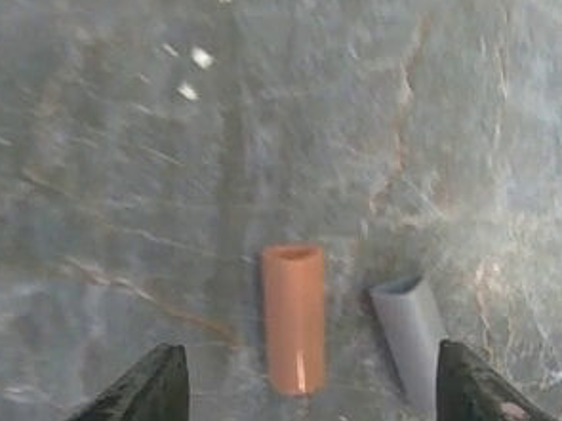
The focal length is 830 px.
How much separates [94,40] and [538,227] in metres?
0.100

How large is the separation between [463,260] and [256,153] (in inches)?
1.97

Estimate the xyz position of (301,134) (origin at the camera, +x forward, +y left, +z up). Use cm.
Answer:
(17.2, -0.5, 1.6)

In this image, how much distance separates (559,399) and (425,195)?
0.186 ft

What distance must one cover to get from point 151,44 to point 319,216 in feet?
0.161

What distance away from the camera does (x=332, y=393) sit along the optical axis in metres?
0.184

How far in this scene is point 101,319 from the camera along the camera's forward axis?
183 millimetres

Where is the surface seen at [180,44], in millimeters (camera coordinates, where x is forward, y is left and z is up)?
(169, 20, 33)

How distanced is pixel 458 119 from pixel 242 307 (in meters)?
0.061

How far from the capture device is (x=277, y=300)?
0.173m

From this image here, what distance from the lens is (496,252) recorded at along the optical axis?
17.5 cm

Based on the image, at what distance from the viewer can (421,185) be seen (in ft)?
0.568

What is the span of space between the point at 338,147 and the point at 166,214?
3.9 cm

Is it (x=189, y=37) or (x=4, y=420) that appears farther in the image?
(x=4, y=420)

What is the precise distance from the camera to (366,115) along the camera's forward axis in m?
0.170

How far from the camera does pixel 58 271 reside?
0.593ft

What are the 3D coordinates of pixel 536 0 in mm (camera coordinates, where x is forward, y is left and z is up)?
(164, -51, 42)

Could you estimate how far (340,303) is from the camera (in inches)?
7.06

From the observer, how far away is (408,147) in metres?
0.171

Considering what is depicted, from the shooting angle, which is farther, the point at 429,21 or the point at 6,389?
the point at 6,389
